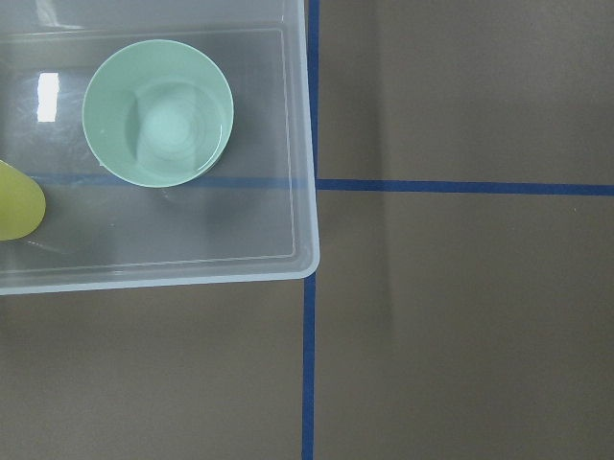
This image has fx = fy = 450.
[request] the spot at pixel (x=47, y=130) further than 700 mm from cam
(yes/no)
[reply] No
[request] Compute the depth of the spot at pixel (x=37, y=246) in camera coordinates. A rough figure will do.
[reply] It's about 387 mm away.
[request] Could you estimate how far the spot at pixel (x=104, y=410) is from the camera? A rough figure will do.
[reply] Around 378 mm.
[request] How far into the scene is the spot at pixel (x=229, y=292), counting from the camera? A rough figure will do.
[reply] About 389 mm.
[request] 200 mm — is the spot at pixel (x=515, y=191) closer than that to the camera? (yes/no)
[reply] No
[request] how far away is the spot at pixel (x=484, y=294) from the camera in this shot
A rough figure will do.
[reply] It's roughly 396 mm from the lens.
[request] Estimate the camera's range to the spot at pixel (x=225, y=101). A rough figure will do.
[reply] Roughly 380 mm from the viewpoint.
